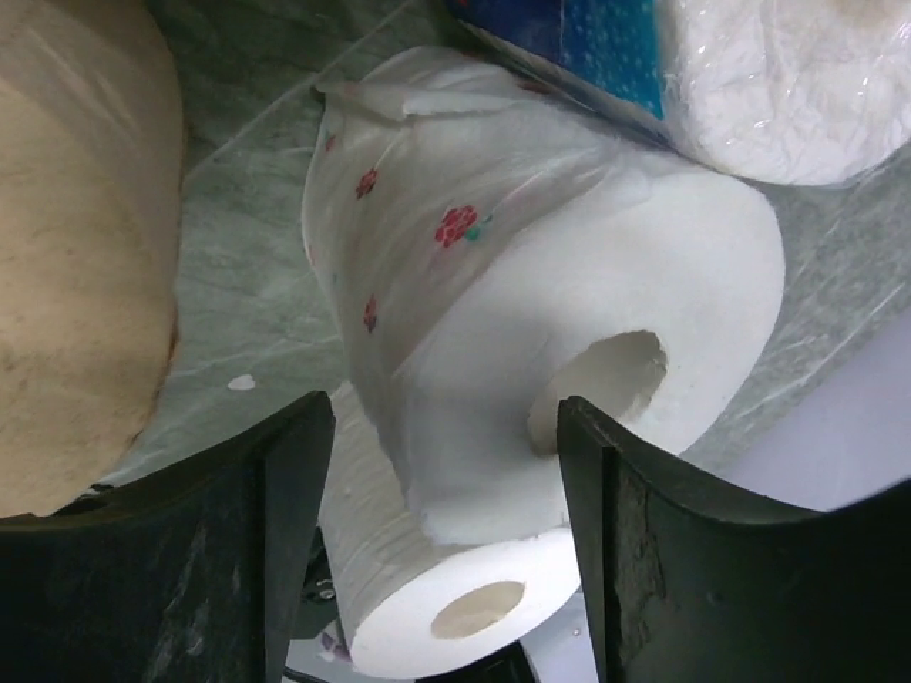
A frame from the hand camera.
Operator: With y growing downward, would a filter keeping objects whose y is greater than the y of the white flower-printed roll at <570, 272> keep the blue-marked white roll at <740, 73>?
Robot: no
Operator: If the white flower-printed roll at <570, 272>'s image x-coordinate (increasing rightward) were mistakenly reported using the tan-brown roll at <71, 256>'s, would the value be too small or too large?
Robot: too small
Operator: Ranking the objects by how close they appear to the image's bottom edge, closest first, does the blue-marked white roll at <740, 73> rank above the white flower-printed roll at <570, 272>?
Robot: no
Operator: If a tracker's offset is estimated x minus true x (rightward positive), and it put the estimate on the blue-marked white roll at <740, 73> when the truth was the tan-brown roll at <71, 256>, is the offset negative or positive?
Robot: positive
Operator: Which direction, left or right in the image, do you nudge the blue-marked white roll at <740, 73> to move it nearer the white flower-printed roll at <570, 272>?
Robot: left
